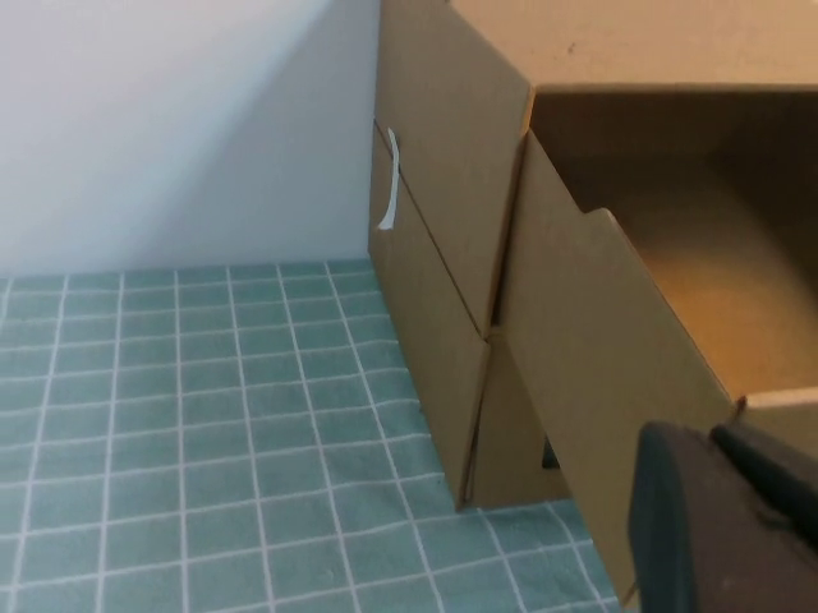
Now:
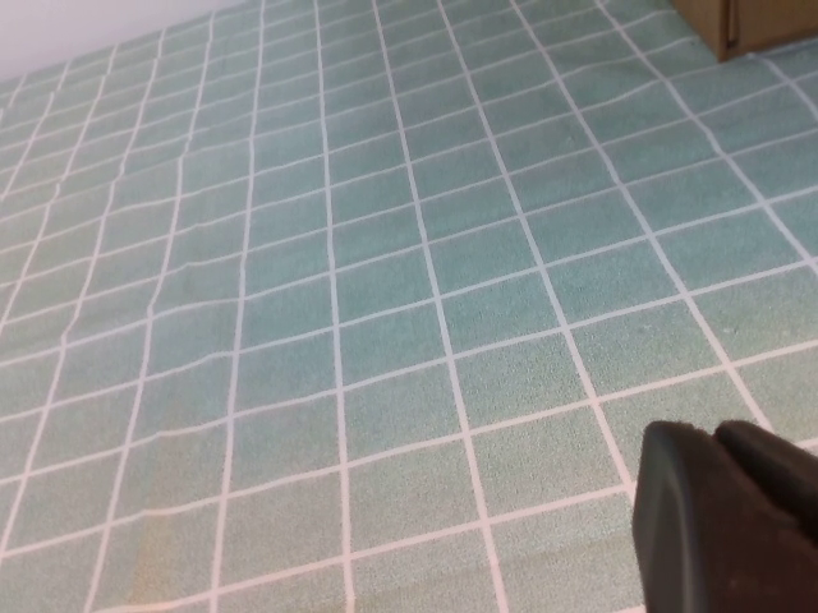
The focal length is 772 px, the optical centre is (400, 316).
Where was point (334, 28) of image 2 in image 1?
[135, 349]
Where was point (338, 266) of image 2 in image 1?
out of view
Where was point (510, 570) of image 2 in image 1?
out of view
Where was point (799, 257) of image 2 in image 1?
out of view
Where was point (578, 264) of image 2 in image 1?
out of view
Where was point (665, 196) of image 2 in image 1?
out of view
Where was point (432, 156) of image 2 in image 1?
[207, 558]
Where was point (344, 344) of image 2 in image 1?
out of view
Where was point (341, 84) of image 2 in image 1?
[132, 430]
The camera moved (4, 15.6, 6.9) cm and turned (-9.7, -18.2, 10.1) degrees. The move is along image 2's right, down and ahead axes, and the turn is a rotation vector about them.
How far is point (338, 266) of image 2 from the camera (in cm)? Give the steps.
Same point in image 1: out of view, so can't triangulate
Depth ~ 37.7 cm
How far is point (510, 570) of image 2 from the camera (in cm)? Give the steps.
Same point in image 1: out of view, so can't triangulate
Depth ~ 23.9 cm
